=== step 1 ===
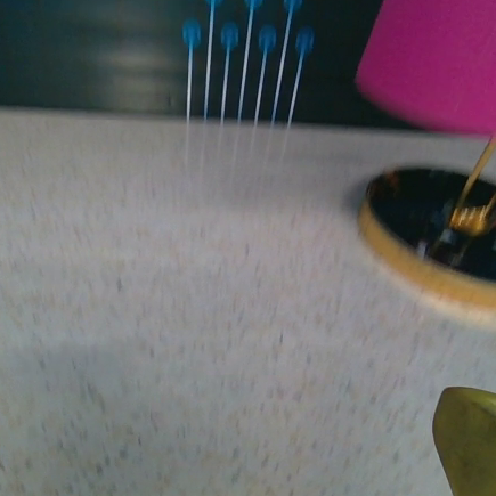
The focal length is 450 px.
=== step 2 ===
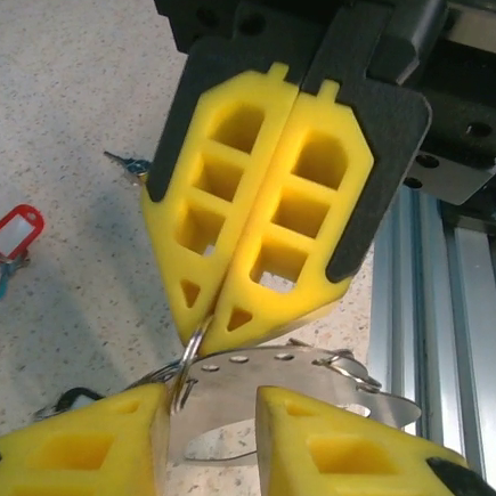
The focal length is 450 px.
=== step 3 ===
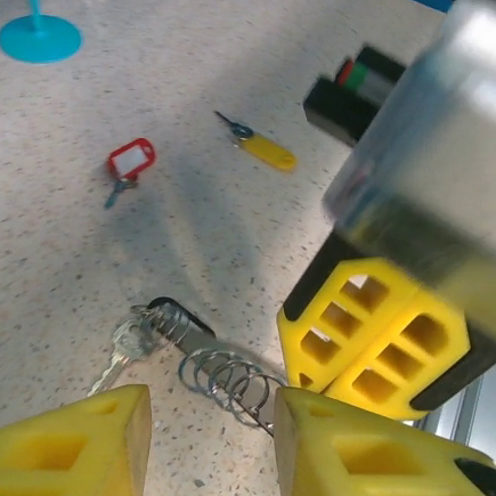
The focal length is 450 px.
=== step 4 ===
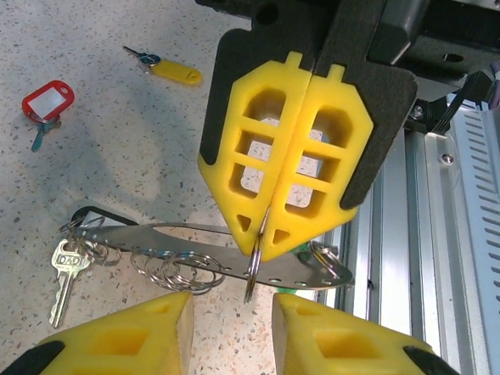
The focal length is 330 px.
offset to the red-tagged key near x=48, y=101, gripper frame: Left 14.4 centimeters, then up 1.8 centimeters, then forward 18.8 centimeters.
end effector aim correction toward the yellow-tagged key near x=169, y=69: Left 6.0 centimeters, then up 3.3 centimeters.
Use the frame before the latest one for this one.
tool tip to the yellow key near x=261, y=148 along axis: 29.0 centimeters.
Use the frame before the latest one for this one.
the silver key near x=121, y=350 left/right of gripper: Left.
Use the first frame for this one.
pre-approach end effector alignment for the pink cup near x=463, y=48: Right 8.6 centimeters, then up 6.5 centimeters.
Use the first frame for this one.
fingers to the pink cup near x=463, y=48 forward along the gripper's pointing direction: 10.0 centimeters.
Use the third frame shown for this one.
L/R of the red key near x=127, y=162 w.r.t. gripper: Left.
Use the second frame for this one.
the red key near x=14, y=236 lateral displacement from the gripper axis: Left 12.0 centimeters.
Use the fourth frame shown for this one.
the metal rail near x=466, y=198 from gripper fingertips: 26.8 centimeters.
